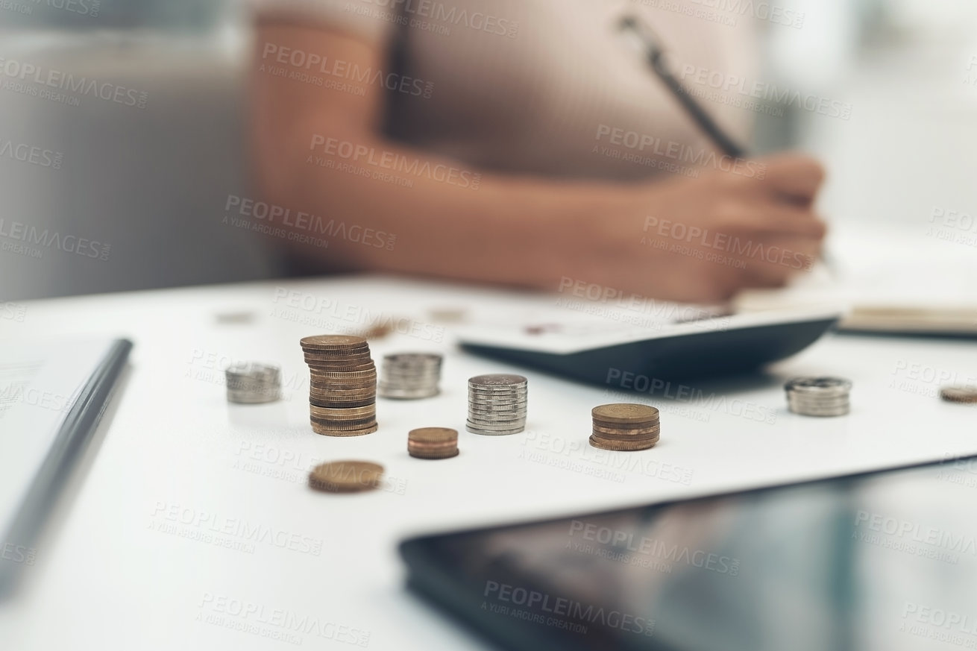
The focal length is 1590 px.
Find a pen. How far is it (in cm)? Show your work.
Position in the image: (688, 98)
Opposite edges: (623, 16), (830, 274)
Apparent size = sqrt((830 - 623)^2 + (274 - 16)^2) = 331 px
Physical size: about 13.5 cm
Depth = focal length * physical size / apparent size = 1590 * 13.5 / 331 = 64.8 cm
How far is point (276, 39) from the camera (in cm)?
72.8
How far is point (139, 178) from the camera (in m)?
0.853
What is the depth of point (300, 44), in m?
0.727
